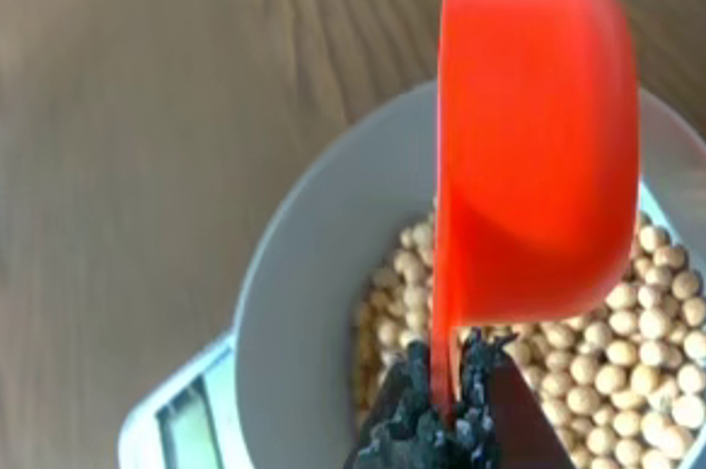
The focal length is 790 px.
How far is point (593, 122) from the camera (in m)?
0.10
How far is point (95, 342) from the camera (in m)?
0.34
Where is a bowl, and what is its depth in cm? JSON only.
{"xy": [359, 194], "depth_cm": 21.5}
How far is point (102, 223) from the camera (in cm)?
38.5
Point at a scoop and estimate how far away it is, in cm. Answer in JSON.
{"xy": [537, 61], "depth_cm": 10.0}
